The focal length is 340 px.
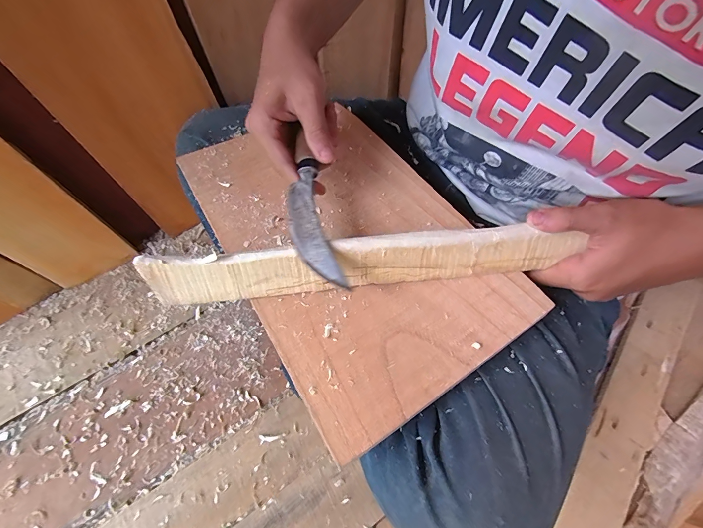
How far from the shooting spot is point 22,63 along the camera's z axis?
321 mm

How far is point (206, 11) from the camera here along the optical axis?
1.216ft

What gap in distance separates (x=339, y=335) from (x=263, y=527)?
308mm

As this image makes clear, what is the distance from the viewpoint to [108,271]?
546 millimetres

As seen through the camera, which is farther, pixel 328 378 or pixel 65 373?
pixel 65 373

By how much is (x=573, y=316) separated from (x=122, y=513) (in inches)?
21.58

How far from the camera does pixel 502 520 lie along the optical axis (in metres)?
0.20

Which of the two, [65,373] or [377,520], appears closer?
[377,520]

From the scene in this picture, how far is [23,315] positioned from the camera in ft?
1.70

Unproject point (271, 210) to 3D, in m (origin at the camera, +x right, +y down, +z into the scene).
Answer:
(-0.075, -0.050, 0.318)

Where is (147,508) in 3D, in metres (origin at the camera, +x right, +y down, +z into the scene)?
(-0.243, 0.292, 0.402)

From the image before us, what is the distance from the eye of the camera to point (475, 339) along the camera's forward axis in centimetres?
25.3

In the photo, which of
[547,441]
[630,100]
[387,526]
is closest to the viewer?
[630,100]

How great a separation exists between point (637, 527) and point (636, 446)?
8.2 cm

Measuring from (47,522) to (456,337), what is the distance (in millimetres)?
532

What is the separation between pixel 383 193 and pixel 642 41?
0.20 meters

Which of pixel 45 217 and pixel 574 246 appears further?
pixel 45 217

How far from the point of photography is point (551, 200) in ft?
1.00

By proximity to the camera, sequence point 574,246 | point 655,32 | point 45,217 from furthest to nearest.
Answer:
point 45,217 → point 574,246 → point 655,32

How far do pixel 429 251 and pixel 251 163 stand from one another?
21.2cm

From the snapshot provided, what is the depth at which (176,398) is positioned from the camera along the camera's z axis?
46.5 cm

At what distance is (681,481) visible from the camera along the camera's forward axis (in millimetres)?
387

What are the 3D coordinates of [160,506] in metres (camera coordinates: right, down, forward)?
(-0.229, 0.291, 0.402)
